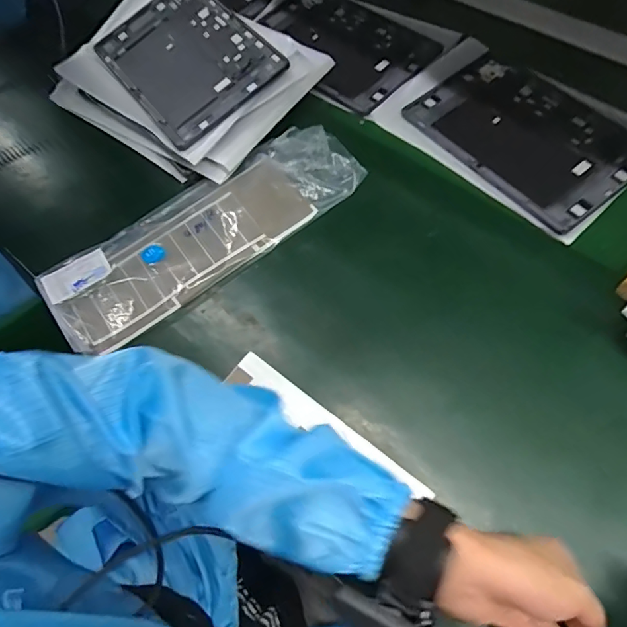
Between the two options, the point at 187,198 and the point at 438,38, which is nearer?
the point at 187,198

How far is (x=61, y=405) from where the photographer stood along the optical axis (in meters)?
0.30

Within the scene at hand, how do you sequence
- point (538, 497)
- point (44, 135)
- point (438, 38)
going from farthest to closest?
point (44, 135) > point (438, 38) > point (538, 497)

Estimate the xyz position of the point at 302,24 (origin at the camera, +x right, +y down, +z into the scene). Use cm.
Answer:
(-1.6, -42.2, 69.8)

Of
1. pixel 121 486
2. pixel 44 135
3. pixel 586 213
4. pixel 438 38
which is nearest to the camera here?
pixel 121 486

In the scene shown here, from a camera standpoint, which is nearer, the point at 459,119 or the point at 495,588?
the point at 495,588

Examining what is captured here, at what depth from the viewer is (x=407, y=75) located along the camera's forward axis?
0.63 meters

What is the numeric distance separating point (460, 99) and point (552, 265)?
0.822 feet

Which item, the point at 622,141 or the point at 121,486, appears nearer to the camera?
the point at 121,486

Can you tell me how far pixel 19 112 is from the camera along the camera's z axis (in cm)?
71.7

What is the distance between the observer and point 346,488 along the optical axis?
28.8 cm

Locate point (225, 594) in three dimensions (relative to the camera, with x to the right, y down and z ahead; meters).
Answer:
(-0.092, 0.293, 0.498)

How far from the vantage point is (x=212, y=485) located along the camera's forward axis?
31.1 centimetres

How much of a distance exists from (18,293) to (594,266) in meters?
0.79

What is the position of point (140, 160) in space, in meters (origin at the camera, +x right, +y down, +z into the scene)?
(-0.237, -0.210, 0.653)

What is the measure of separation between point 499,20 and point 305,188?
53.6 cm

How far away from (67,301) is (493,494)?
18.15 inches

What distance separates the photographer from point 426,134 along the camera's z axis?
1.960 feet

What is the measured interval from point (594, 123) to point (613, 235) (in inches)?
6.27

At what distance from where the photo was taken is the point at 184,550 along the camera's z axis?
1.747 feet

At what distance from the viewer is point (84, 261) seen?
0.53 m

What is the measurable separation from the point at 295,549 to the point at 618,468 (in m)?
0.30

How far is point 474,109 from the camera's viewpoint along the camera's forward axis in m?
0.59
